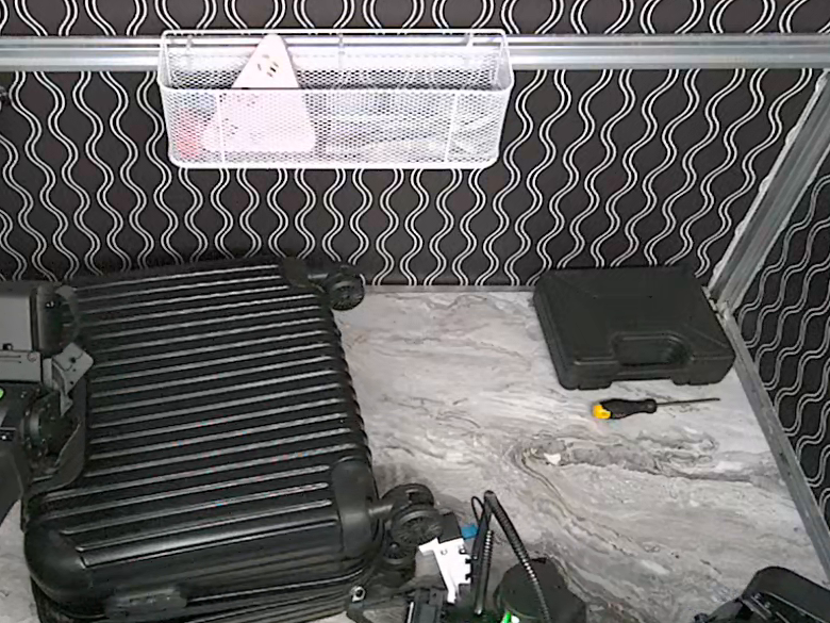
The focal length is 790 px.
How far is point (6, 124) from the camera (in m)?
1.055
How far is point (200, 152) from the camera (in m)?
0.921
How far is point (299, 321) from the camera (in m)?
0.907
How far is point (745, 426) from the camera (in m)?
1.075
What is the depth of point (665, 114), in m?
1.040
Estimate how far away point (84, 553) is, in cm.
74.1
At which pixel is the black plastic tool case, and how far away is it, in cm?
(649, 323), 109.8 cm
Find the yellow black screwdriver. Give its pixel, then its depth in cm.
(609, 409), 106.2 cm
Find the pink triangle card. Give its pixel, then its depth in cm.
(266, 111), 87.5 cm
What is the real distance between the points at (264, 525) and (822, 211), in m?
0.855
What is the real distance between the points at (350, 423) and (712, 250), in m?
0.736
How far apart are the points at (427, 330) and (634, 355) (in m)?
0.289
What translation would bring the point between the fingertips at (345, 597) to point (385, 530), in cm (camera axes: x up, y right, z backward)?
7.5, 3.7, 3.7
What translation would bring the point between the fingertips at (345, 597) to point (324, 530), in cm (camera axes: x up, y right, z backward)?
7.9, -2.3, 5.4
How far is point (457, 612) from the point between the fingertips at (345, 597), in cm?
11.7
